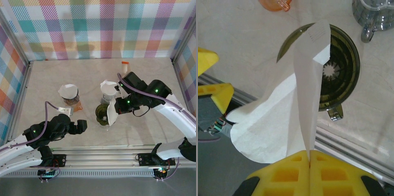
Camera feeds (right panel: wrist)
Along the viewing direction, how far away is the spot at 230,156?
Roughly 51.8 centimetres.

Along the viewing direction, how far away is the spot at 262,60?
Roughly 42.9 centimetres.

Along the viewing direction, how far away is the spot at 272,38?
Roughly 40.9 centimetres.

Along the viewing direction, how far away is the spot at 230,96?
Roughly 22.9 centimetres.

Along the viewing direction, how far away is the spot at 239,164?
Roughly 50.7 centimetres.

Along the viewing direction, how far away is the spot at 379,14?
Roughly 24.6 centimetres.

